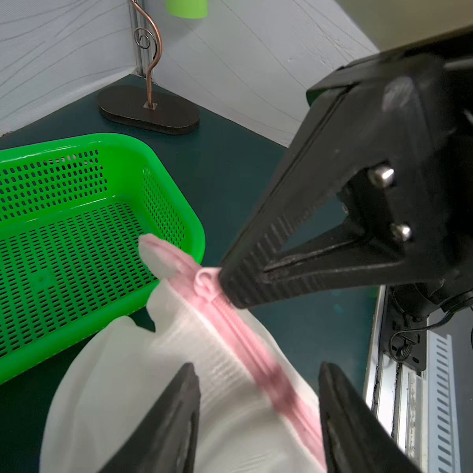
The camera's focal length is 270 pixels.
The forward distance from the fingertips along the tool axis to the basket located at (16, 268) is 8.8 in.
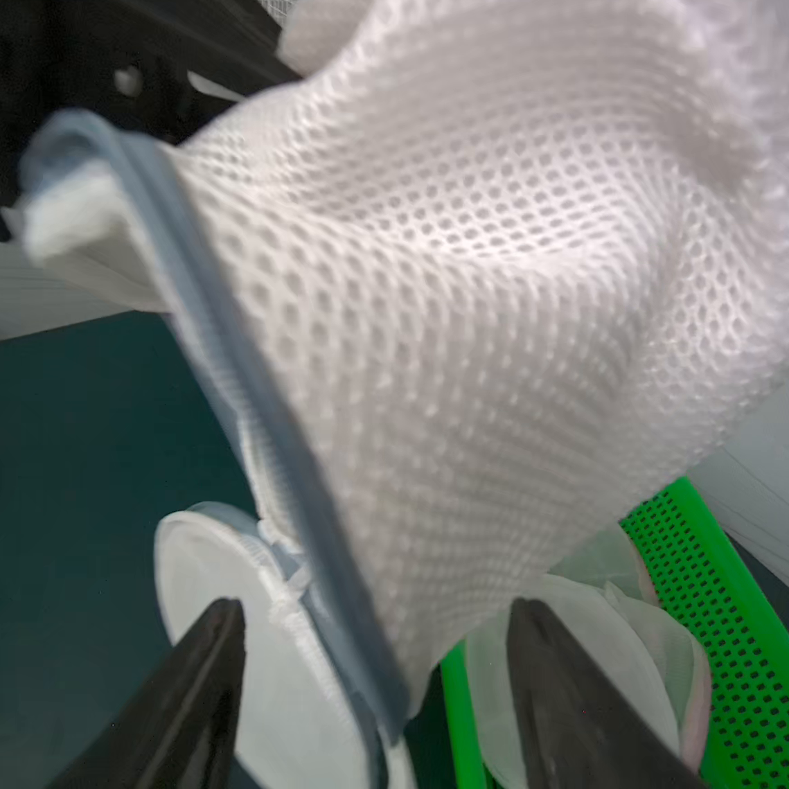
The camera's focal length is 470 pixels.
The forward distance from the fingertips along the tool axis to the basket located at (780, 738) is 5.1 in.
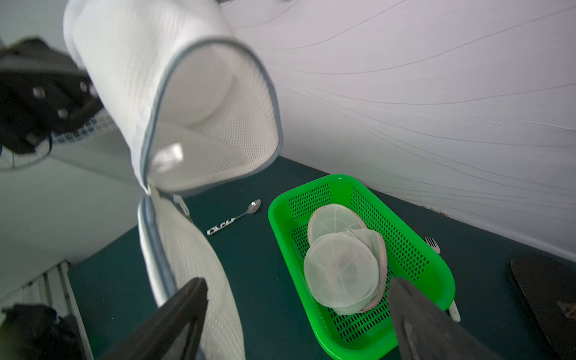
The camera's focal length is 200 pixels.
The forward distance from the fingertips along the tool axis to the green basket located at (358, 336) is 6.1 in.
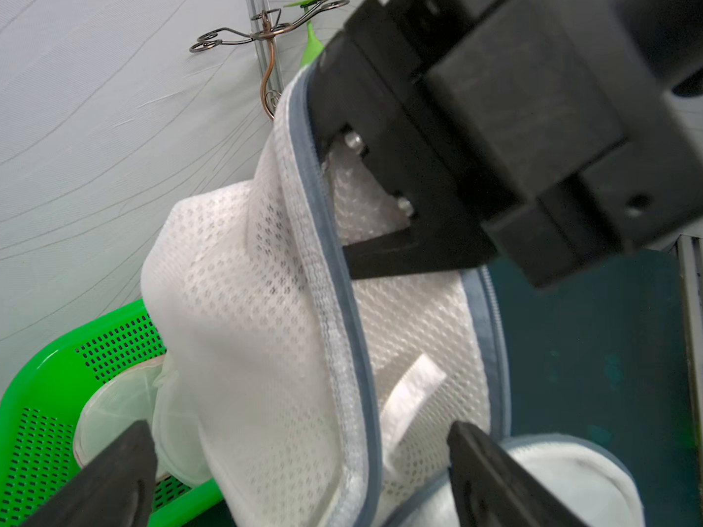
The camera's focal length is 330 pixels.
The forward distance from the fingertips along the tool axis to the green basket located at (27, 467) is 5.7 in.
